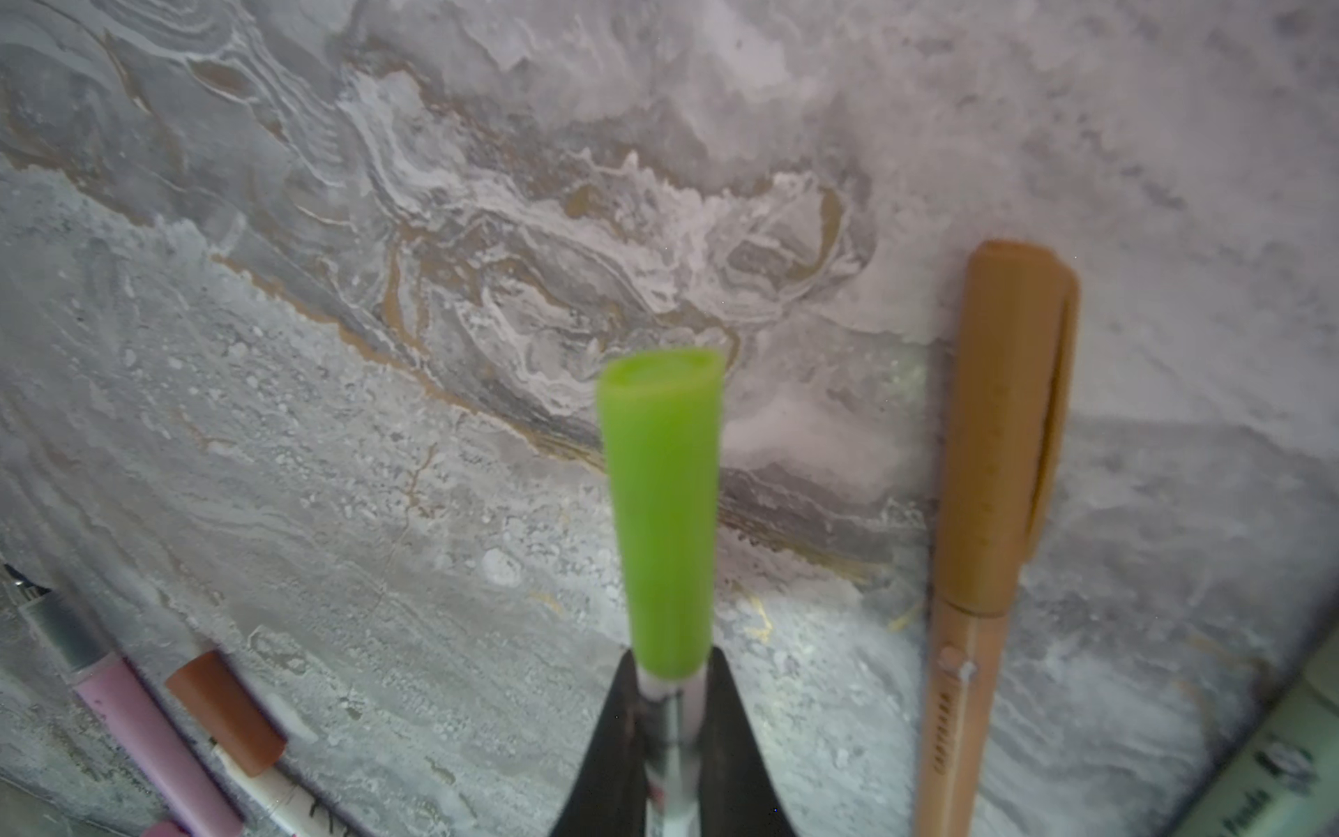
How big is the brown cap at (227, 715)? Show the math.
Physical size ≈ 4.2 cm
Opposite edges: (187, 663), (267, 768)
Size in the image = √((267 - 187)² + (768 - 663)²) = 132 px
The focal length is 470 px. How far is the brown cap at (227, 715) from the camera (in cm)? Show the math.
Distance from the camera = focal length × physical size / size in the image = 470 × 4.2 / 132 = 15.0 cm
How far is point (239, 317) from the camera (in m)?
0.11
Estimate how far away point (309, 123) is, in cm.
9.5
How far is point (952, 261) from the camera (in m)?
0.08
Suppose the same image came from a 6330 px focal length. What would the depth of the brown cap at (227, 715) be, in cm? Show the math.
Distance from the camera = focal length × physical size / size in the image = 6330 × 4.2 / 132 = 201.4 cm
